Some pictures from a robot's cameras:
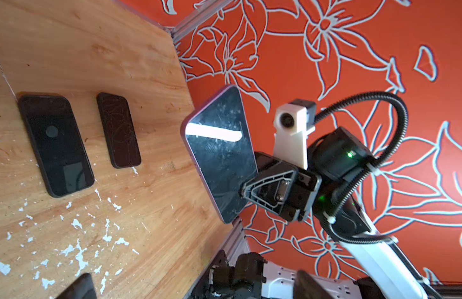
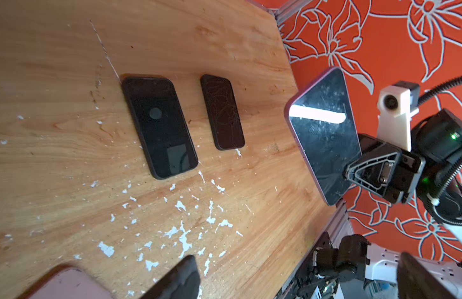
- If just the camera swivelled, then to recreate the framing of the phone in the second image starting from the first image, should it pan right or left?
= left
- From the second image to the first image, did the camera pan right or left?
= right
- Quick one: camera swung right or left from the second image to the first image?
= right
